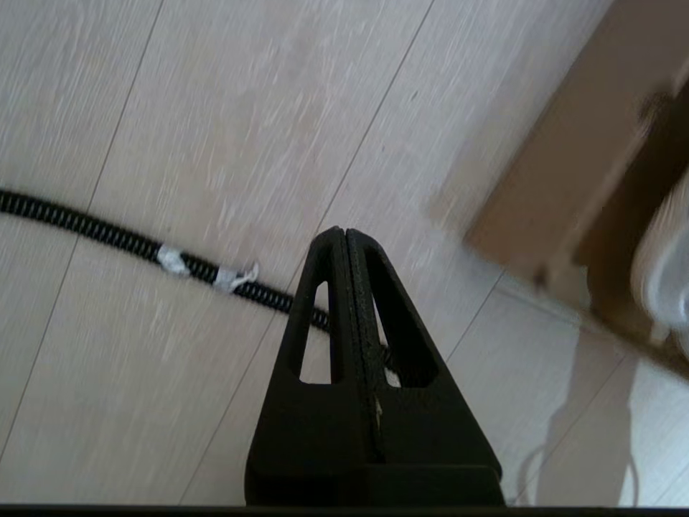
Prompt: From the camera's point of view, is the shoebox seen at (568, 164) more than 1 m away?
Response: no

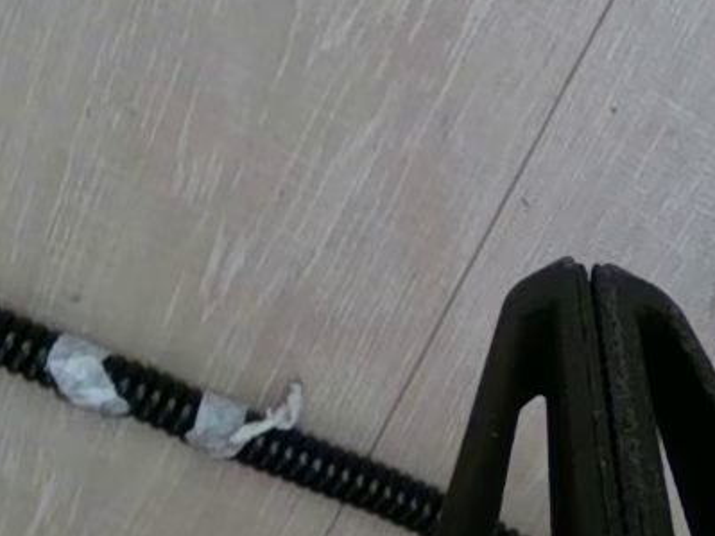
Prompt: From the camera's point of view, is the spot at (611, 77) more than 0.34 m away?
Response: yes

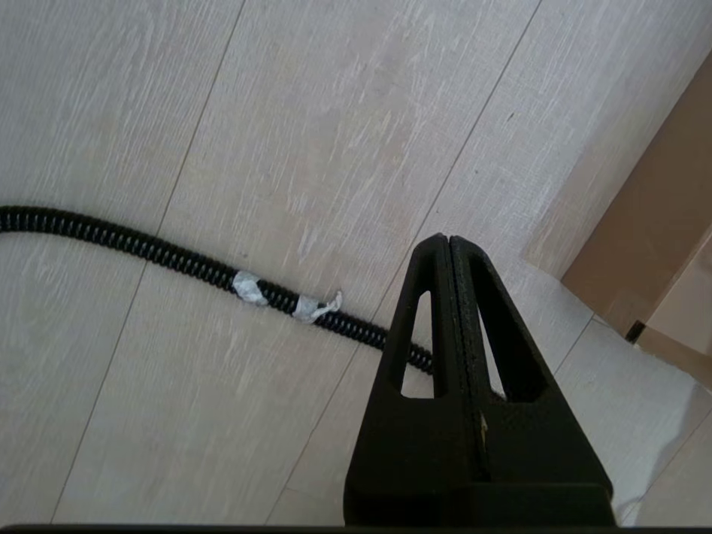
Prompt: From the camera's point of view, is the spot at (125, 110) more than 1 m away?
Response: no

